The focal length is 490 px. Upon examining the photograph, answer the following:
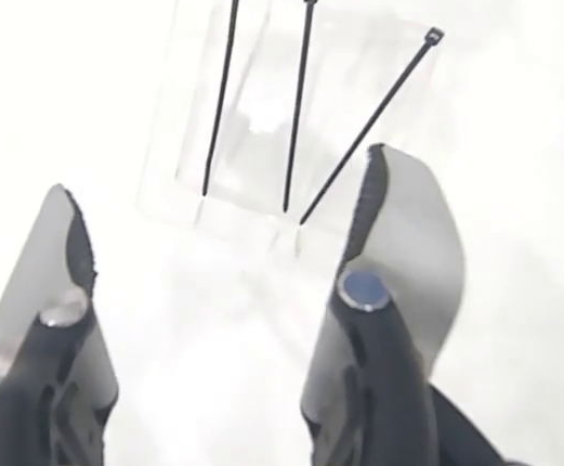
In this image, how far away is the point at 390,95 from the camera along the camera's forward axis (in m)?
0.197

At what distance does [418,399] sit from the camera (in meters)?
0.076

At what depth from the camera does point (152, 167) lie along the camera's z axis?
0.228m

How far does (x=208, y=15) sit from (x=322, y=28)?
5.0 centimetres

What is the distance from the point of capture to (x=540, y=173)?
7.91 inches

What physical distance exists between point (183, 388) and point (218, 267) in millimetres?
74

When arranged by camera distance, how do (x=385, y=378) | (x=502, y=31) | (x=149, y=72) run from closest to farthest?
(x=385, y=378), (x=502, y=31), (x=149, y=72)

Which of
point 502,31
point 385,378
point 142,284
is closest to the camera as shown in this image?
point 385,378

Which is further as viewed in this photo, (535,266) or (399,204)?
(535,266)

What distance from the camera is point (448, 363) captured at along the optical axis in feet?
0.775

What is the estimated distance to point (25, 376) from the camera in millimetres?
77

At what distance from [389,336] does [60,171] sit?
210 mm

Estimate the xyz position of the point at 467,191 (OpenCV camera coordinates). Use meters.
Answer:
(0.077, -0.019, 0.208)

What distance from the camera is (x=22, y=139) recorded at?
23.4 cm

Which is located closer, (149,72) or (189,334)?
(149,72)

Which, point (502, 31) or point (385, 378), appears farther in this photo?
point (502, 31)

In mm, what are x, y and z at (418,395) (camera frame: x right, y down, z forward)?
(20, 24, 76)

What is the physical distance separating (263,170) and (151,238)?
0.226ft

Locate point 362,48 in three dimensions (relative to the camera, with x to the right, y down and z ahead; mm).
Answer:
(32, -77, 195)

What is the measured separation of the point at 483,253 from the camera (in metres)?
0.216

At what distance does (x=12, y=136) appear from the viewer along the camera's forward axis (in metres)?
0.235

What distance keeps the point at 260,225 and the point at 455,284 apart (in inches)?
5.62
